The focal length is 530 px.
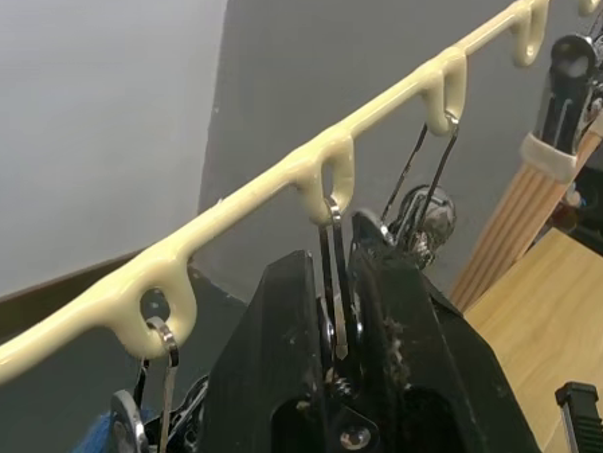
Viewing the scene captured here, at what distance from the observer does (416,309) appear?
78 mm

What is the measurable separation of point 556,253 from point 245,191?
1.648 feet

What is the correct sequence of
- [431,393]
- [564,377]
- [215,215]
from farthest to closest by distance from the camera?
[564,377] → [215,215] → [431,393]

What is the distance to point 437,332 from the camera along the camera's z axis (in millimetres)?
75

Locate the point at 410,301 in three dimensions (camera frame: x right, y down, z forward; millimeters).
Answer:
(16, 11, 80)

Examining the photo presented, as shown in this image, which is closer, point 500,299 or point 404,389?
point 404,389

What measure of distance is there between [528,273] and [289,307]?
0.453 metres

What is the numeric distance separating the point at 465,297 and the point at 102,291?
0.517m

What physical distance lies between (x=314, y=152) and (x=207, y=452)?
0.057m

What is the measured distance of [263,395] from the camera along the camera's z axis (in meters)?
0.067

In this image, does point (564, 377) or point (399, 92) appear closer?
point (399, 92)

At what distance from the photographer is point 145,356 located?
0.084 m

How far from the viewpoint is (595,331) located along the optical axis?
1.444ft

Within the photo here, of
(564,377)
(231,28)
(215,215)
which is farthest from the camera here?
(231,28)

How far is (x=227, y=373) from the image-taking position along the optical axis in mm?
74

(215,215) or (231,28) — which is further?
(231,28)

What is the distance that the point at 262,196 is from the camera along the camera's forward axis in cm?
9.5

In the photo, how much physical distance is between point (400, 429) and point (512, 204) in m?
0.467

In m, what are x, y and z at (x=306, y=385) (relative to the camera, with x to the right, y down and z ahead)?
(0.001, 0.020, 0.067)

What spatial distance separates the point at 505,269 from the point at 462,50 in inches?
17.00

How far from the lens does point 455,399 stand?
0.210ft

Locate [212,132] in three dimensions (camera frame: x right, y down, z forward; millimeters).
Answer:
(-189, -202, 1142)

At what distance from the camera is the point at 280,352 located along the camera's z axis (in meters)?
0.073
